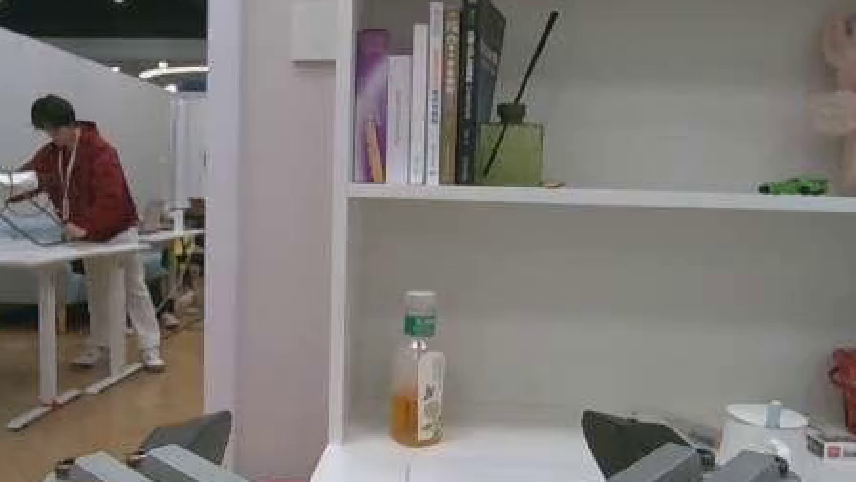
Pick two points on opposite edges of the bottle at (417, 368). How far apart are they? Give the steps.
Real size ≈ 20.1 cm
Edges: (413, 444), (423, 291)
Apparent size = √((423 − 413)² + (444 − 291)²) = 153 px
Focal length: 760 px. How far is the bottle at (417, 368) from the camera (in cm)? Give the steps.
Depth = focal length × real size / apparent size = 760 × 20.1 / 153 = 99.8 cm
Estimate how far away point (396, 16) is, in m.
1.161
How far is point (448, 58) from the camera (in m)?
0.982
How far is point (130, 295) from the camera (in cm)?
427.6
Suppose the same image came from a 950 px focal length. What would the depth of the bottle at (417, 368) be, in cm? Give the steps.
Depth = focal length × real size / apparent size = 950 × 20.1 / 153 = 124.8 cm
